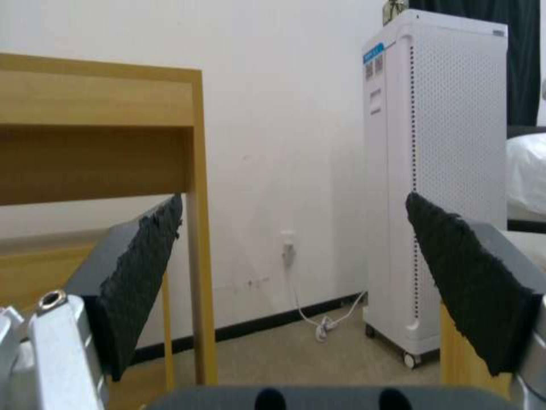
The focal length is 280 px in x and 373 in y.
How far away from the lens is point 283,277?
149.2 cm

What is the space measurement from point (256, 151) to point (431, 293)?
3.041 feet

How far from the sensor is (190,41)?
1.32 metres

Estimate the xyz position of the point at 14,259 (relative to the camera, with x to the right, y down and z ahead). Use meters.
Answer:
(-0.517, 0.087, 0.547)

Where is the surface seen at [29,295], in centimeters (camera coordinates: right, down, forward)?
(-49.6, 14.4, 55.6)

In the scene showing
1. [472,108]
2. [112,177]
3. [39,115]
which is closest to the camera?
[39,115]

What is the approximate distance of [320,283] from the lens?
62.34 inches

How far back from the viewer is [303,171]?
1554 mm

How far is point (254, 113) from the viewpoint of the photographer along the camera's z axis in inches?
56.93

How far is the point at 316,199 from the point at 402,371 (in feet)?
2.53

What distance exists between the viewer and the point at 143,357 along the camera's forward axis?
122.7 centimetres

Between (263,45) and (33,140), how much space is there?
1.05 metres

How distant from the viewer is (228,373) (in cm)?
112.9

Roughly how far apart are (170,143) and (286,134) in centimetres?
73.3

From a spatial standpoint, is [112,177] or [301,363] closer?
[112,177]

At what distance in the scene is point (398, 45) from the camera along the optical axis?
104.9cm

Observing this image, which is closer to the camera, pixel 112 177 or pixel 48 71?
pixel 48 71

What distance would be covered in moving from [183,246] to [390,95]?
1.03 metres

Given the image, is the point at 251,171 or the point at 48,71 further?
the point at 251,171

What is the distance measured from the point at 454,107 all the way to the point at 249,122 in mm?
913

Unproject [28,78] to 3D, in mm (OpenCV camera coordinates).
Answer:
(-467, -176, 523)

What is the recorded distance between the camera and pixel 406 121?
1.04m

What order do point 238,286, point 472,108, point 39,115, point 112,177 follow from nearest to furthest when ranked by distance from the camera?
1. point 39,115
2. point 112,177
3. point 472,108
4. point 238,286
